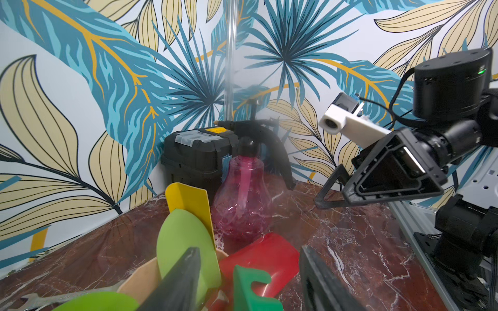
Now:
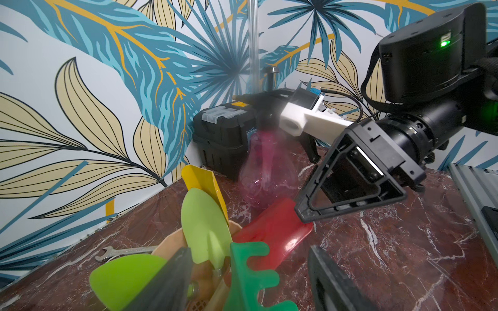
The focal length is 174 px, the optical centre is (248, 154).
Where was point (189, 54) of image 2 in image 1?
[167, 76]
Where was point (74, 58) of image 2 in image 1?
[33, 56]
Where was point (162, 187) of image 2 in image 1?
[115, 215]
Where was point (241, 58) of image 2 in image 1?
[217, 89]
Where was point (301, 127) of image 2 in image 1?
moved
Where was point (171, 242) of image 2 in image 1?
[141, 275]
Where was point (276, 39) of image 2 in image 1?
[250, 79]
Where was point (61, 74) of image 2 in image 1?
[11, 70]
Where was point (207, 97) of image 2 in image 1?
[180, 120]
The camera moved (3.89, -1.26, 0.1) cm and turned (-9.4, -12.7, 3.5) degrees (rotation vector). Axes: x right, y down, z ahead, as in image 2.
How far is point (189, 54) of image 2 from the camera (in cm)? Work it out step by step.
Same point in image 1: (167, 76)
Lens distortion: small, but non-square pixels can throw off triangulation
Depth ≈ 55.7 cm
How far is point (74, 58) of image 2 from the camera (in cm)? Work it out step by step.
Same point in image 1: (33, 56)
Lens distortion: small, but non-square pixels can throw off triangulation
Depth ≈ 35.0 cm
